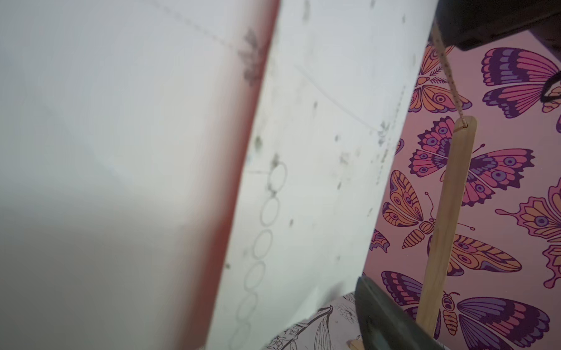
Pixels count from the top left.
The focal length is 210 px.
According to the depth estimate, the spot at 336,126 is 7.2 centimeters from the camera.
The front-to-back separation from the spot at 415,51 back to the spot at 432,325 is 26.7 centimeters.
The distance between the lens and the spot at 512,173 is 49.9 centimeters.
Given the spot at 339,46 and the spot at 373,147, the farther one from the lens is the spot at 373,147.
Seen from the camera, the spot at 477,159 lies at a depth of 54.2 centimeters.
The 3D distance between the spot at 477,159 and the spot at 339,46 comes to 67.7 centimeters.
